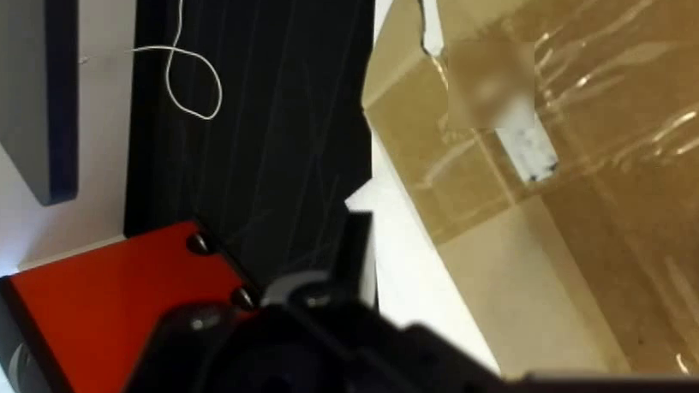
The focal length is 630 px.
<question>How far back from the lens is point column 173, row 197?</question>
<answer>The camera is 242.3 centimetres from point column 173, row 197.</answer>
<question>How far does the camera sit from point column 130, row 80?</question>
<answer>About 227.0 centimetres from the camera.</answer>
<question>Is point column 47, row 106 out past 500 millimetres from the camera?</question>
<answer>no</answer>
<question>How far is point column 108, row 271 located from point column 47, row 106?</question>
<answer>190.4 centimetres</answer>
